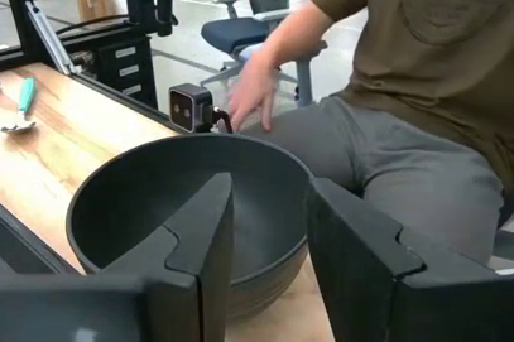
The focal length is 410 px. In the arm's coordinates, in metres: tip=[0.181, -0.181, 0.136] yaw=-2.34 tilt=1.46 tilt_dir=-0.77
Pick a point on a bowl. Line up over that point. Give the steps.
Bowl: pixel (128, 200)
Where the gripper would land: below the picture
Gap right in the picture ≈ -0.088 m
Gap up in the picture ≈ 0.147 m
Picture right, in the arm's axes = (cos(yaw), sin(yaw)) = (cos(-2.34), sin(-2.34)) = (-0.696, -0.718)
Picture up, in the arm's axes = (-sin(yaw), cos(yaw)) = (0.718, -0.696)
Move = gap right × picture right + gap up × picture up = -0.088 × (-0.696, -0.718) + 0.147 × (0.718, -0.696) = (0.167, -0.039) m
New position = tip + move = (0.181, -0.181) + (0.167, -0.039) = (0.348, -0.220) m
Length of the move = √(0.167² + (-0.039)²) = 0.171 m
Lined up already (within 0.02 m)? 0.171 ≥ 0.02, so no
